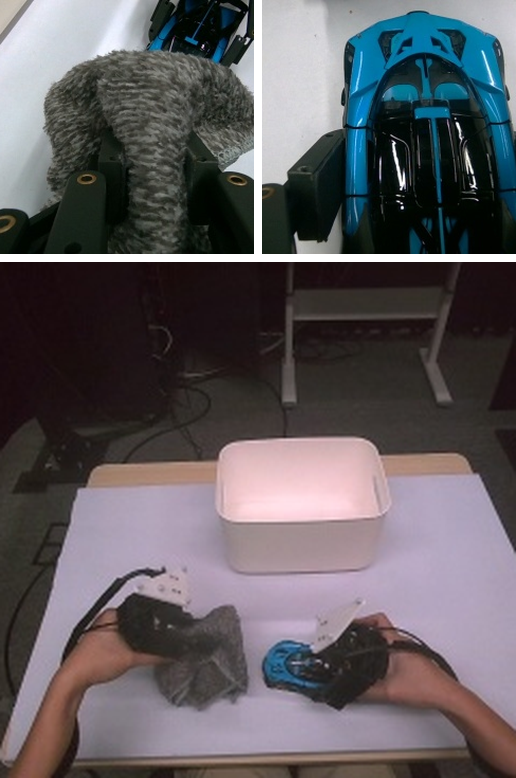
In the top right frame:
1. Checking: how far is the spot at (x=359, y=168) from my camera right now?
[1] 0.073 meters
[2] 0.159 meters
[1]
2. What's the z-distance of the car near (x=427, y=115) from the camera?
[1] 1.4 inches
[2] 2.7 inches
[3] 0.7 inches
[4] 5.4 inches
[2]
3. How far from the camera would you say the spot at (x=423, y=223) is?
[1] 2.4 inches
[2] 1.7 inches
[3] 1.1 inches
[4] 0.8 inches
[1]
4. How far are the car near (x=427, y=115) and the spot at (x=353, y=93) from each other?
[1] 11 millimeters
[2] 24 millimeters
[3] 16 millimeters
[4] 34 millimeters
[4]
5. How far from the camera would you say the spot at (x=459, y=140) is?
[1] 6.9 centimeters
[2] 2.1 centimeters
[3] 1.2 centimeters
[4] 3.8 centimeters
[1]
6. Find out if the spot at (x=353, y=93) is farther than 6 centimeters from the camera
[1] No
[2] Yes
[2]
